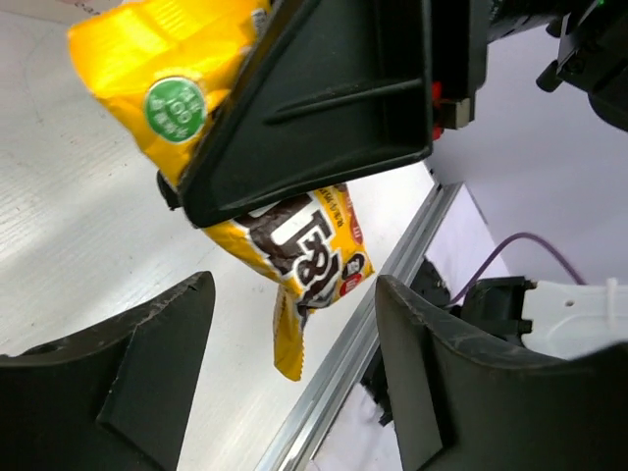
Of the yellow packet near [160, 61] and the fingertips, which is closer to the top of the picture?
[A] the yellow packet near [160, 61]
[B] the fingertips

A

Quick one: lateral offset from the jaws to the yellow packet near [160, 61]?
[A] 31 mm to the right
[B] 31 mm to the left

B

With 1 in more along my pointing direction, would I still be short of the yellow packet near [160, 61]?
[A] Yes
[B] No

B

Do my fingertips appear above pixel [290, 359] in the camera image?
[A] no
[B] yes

B

